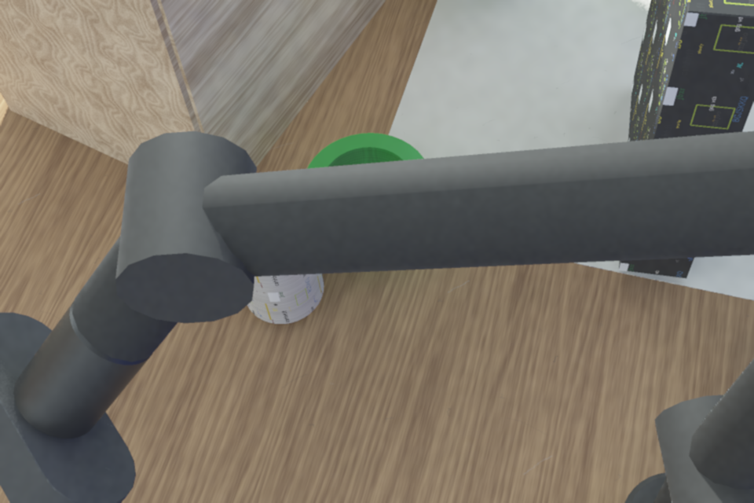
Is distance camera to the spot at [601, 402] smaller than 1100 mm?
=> yes
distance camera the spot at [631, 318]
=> 795 mm
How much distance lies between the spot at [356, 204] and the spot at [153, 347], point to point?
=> 141 mm
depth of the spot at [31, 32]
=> 807 mm
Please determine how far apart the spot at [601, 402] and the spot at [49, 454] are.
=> 425 mm
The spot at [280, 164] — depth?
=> 903 mm
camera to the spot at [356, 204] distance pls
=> 403 mm
